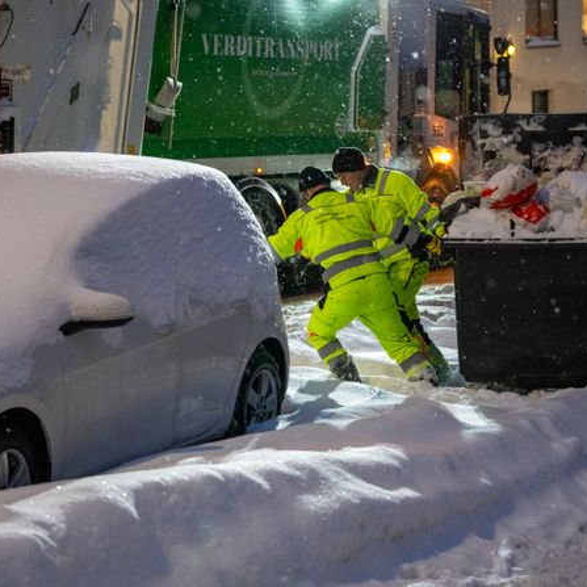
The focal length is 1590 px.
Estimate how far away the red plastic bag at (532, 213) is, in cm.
907.0
